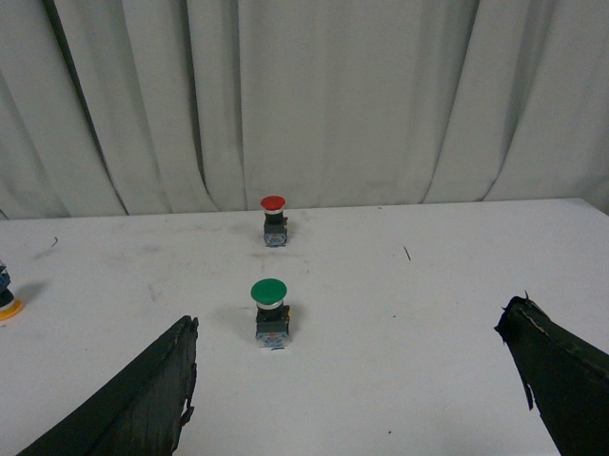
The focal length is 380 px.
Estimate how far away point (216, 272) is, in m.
0.56
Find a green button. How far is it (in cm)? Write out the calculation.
Location: (269, 292)
Endpoints: (251, 291), (286, 291)
Apparent size = 286 - 251 = 35 px
True size ~ 3.8 cm
Distance from the camera = focal length * true size / apparent size = 380 * 3.8 / 35 = 41.3 cm
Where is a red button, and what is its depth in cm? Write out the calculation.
Location: (271, 203)
Endpoints: (261, 203), (284, 203)
Apparent size = 284 - 261 = 23 px
True size ~ 3.7 cm
Distance from the camera = focal length * true size / apparent size = 380 * 3.7 / 23 = 61.1 cm
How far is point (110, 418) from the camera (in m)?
0.07
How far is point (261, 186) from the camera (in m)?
0.69
